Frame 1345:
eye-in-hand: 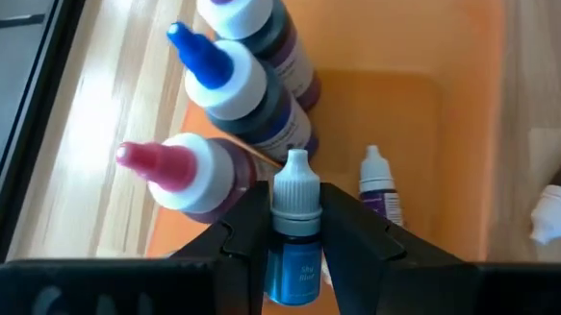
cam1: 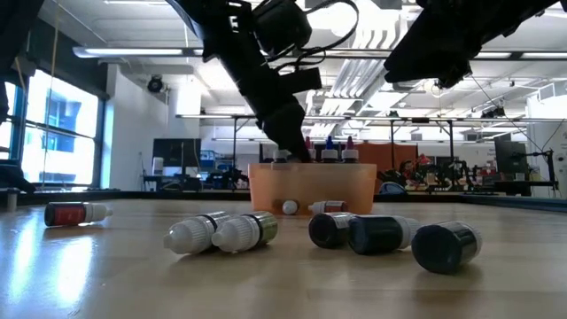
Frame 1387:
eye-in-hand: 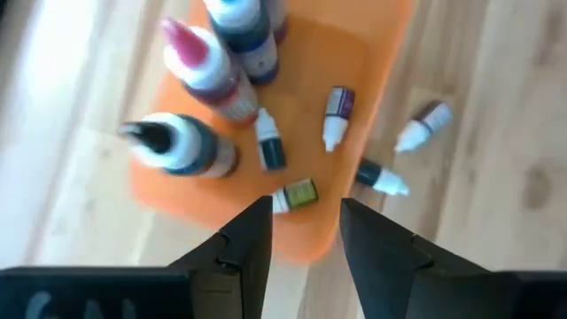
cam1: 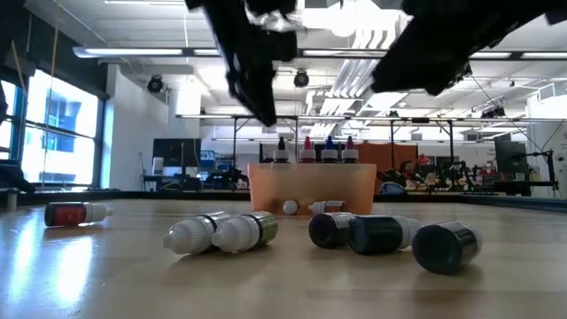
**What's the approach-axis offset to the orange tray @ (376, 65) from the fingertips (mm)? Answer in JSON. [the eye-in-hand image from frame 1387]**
{"answer_mm": 151}

